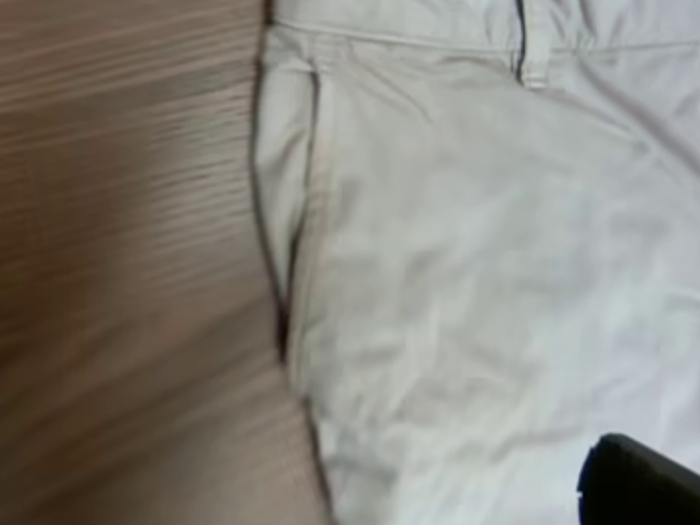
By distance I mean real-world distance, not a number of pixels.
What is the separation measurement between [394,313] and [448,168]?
0.07 m

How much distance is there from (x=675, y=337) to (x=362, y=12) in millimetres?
220

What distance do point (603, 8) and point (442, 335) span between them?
0.559 ft

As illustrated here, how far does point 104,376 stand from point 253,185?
0.10m

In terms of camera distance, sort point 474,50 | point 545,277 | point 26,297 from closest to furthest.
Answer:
1. point 26,297
2. point 474,50
3. point 545,277

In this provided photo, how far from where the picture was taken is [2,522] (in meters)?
0.26

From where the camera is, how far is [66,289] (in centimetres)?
25.6

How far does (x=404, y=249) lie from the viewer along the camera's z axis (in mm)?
295

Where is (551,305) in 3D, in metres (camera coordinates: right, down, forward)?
(0.094, 0.020, 0.318)

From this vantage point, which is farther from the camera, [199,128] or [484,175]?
[484,175]

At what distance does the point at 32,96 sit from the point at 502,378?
242 mm

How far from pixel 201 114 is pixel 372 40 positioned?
0.08 m

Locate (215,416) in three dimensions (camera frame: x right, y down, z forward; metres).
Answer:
(-0.059, 0.067, 0.279)

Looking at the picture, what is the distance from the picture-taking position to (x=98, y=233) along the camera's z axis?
258 mm

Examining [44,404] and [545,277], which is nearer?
[44,404]

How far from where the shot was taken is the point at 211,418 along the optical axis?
10.96 inches

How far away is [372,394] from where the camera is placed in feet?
0.98

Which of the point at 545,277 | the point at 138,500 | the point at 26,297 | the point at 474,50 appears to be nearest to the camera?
the point at 26,297

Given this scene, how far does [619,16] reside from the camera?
31.2 centimetres

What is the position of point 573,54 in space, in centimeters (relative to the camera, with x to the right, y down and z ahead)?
(10.3, -9.7, 30.8)

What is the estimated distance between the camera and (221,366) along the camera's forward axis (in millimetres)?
277

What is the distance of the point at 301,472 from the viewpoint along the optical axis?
0.29 meters

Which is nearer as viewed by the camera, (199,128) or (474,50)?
(199,128)
